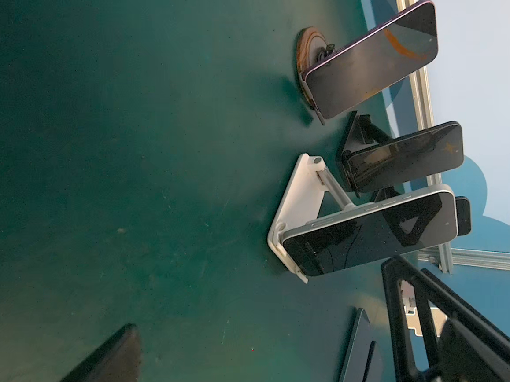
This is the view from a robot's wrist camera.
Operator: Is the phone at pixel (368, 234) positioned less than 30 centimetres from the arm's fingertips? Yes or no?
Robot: Yes
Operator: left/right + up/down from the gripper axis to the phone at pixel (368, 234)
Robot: 6.6 centimetres right / 8.3 centimetres down
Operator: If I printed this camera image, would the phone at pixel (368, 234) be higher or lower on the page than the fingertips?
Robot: Higher
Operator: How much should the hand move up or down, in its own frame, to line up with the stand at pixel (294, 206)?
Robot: 8.5 centimetres down
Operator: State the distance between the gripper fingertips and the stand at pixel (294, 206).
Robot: 19.3 centimetres
